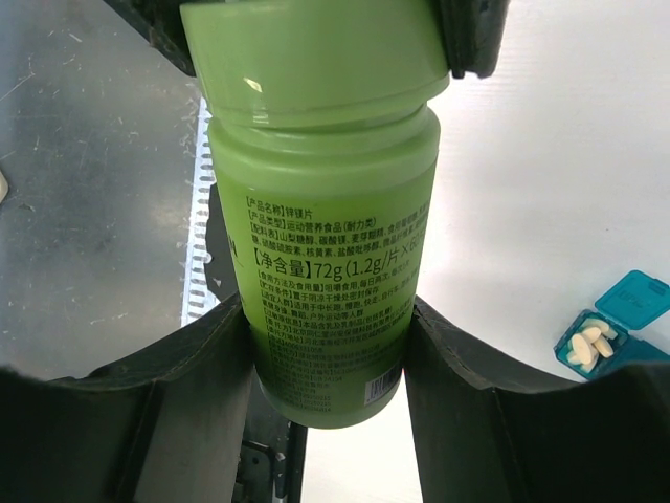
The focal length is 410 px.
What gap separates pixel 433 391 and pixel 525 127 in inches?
9.92

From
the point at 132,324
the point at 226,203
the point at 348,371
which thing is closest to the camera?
the point at 226,203

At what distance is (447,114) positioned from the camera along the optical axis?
1.011 ft

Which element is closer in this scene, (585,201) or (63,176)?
(585,201)

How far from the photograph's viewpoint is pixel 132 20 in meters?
0.072

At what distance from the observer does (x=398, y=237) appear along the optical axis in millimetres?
84

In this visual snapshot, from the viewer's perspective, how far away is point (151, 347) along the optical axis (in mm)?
92

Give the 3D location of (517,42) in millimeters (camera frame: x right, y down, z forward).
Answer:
(129, -149, 290)

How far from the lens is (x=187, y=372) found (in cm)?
7.8

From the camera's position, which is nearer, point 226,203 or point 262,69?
point 262,69

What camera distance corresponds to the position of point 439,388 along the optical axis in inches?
3.64

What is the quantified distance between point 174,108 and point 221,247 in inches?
5.85

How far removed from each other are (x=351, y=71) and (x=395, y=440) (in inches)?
12.69

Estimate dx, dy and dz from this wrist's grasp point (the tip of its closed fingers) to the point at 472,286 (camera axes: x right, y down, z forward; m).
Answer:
(0.103, 0.008, 0.154)

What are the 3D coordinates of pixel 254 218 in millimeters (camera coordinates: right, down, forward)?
(-16, -6, 79)

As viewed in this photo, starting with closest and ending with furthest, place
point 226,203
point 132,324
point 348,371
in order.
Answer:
point 226,203 → point 348,371 → point 132,324

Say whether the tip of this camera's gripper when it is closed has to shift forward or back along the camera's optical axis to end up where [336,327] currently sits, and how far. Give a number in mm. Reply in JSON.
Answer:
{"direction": "back", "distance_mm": 56}

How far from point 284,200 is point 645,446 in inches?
2.29

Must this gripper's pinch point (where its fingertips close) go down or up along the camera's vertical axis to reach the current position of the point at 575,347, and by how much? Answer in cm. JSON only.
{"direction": "down", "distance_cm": 4.3}

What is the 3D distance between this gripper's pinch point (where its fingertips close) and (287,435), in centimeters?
26.1

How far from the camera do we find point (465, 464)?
7.3 centimetres

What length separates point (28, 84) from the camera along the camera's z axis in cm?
48.3

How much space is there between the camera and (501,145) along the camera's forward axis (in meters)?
0.294

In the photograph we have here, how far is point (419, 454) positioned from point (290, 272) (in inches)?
2.71

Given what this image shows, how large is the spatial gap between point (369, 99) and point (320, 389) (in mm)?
75

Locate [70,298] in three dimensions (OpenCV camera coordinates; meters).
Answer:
(-0.302, 0.053, 0.461)

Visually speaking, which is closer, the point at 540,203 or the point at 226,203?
the point at 226,203
